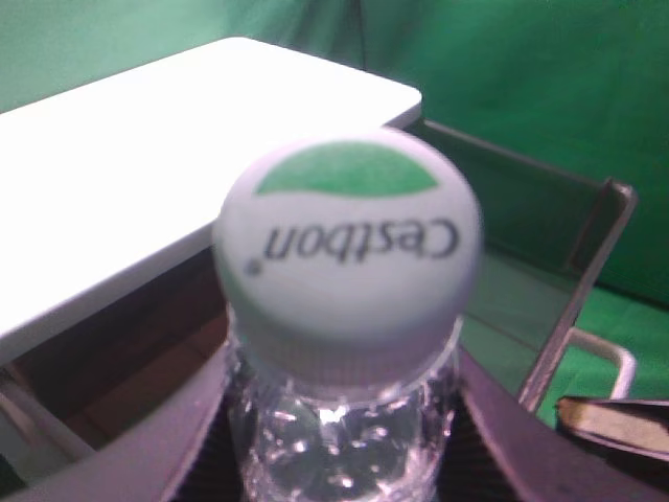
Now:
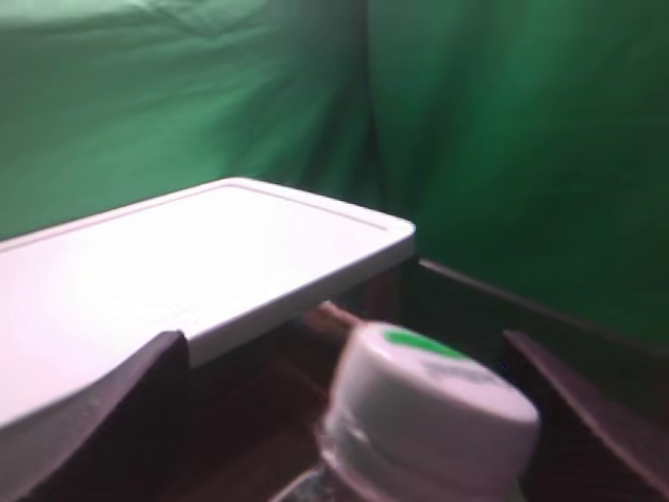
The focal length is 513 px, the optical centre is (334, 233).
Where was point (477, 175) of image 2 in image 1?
[454, 41]
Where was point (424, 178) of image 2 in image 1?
[405, 41]
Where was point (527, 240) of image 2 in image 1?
[491, 103]
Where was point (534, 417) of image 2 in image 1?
on the gripper
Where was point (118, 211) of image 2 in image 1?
[139, 74]
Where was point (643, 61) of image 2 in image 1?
out of view
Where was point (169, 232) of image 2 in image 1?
[199, 97]
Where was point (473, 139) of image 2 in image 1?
[454, 6]
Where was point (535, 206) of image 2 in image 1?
[502, 73]
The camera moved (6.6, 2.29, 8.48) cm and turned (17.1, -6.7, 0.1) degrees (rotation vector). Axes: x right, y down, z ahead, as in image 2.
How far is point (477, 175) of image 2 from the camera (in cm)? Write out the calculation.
Match in image 1: (454, 41)
Lens distortion: small
Without the rotation = (454, 41) rotated by (-17.1, 6.7, -0.1) degrees = (510, 199)
Disparity in x = 510 - 477 = 33 px
Pixels from centre = 510 - 334 = 176 px
Depth = (focal length * move right - pixels from centre * move ahead) / disparity = (513 * 6.6 - 176 * 8.48) / 33 = (3385.8 - 1492.48) / 33 = 1893.32 / 33 = 57.4 cm
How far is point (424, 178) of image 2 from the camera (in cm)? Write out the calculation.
Match in image 1: (405, 41)
Lens distortion: small
Without the rotation = (405, 41) rotated by (-17.1, 6.7, -0.1) degrees = (461, 200)
Disparity in x = 461 - 424 = 37 px
Pixels from centre = 461 - 334 = 127 px
Depth = (focal length * move right - pixels from centre * move ahead) / disparity = (513 * 6.6 - 127 * 8.48) / 37 = (3385.8 - 1076.96) / 37 = 2308.84 / 37 = 62.4 cm
